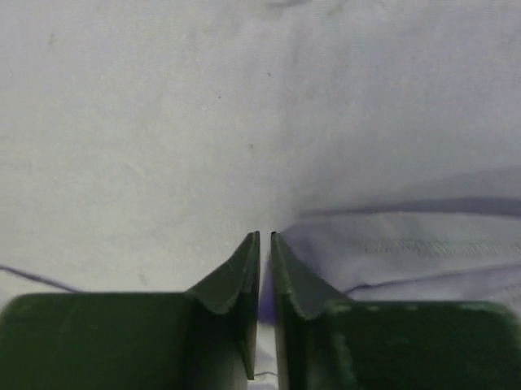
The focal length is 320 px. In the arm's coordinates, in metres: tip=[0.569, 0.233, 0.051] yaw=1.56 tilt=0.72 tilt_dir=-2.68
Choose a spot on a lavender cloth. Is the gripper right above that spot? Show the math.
Lavender cloth: pixel (429, 251)
Going straight down, the gripper lands at: (284, 220)
Gap right in the image ≈ 0.073 m
Gap up in the image ≈ -0.006 m
Image right, in the arm's axes = (cos(yaw), sin(yaw)) = (cos(1.56), sin(1.56)) = (0.011, 1.000)
Image up, in the arm's axes = (-sin(yaw), cos(yaw)) = (-1.000, 0.011)
Move = gap right · image right + gap up · image up = 0.073 · (0.011, 1.000) + (-0.006) · (-1.000, 0.011) = (0.007, 0.073) m
Goal = tip + move = (0.569, 0.233) + (0.007, 0.073) = (0.576, 0.306) m
Length of the move = √(0.007² + 0.073²) = 0.073 m
Lined up (within 0.02 m)? 0.073 ≥ 0.02, so no
